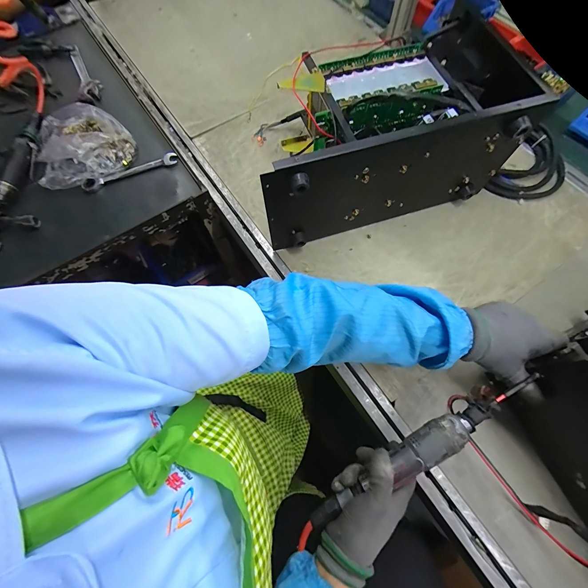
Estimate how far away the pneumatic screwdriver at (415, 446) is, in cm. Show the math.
Edges: (310, 517), (537, 376)
Actual size parallel to the image plane ≈ 32.9 cm
Size in pixels = √((537 - 310)² + (517 - 376)²) = 267 px
Focal length ≈ 280 px
Distance = focal length · actual size / size in pixels = 280 · 32.9 / 267 = 34.5 cm
